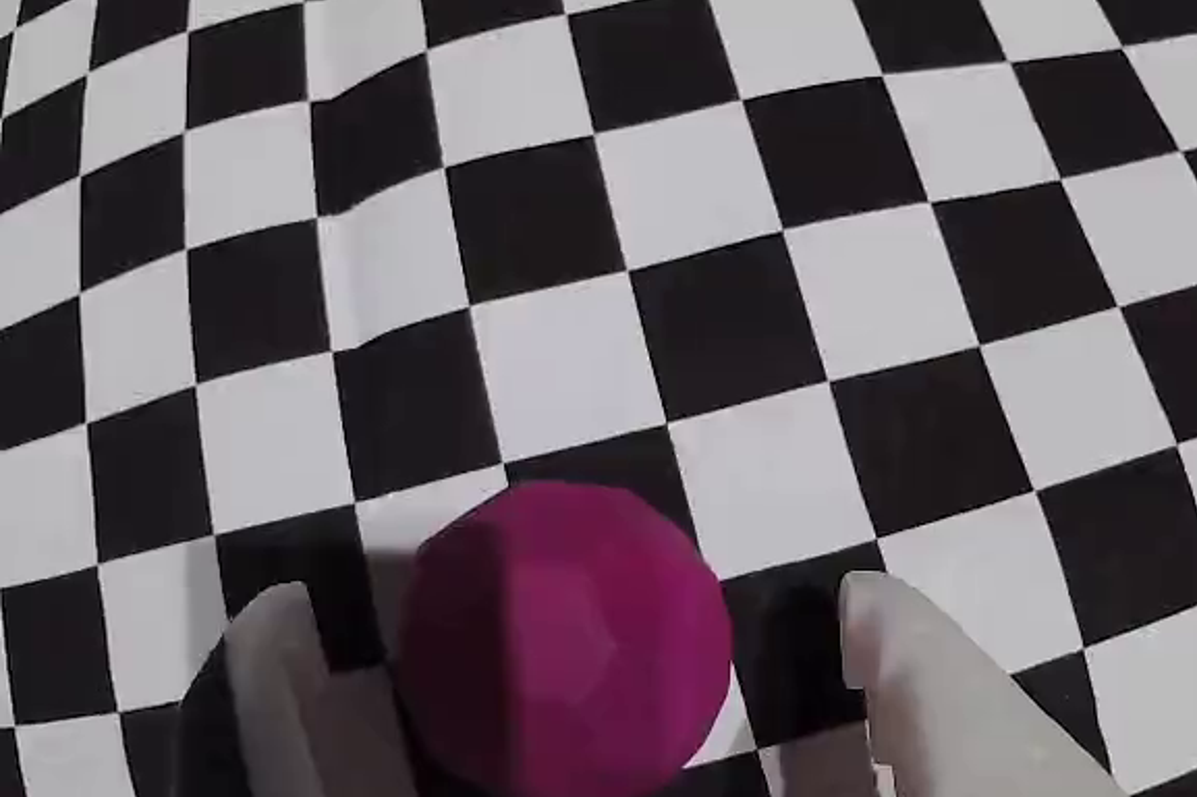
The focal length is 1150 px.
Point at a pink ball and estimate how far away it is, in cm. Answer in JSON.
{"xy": [569, 640], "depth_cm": 9.7}
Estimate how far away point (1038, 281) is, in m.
0.14
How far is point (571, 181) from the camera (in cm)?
14.4
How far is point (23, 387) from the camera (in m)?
0.14
